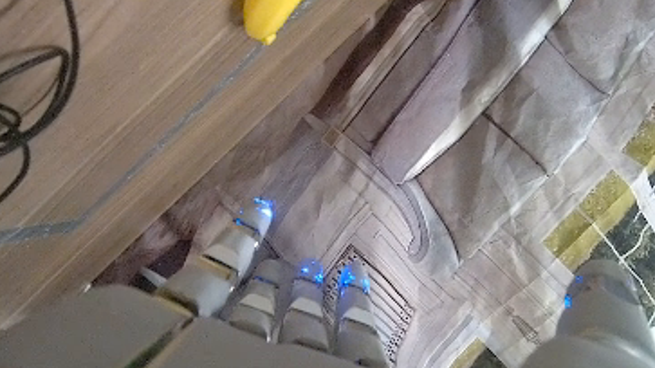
Q1. How far is the surface at (280, 85) from the surface at (477, 329) in metres? Digits only.
A1. 0.503

Q2. What is the distance between the camera and the surface at (67, 284) in metres? Digits only.
A2. 0.569

Q3. Estimate the distance between the camera and the surface at (527, 202). In metres, please. Digits only.
A3. 0.650

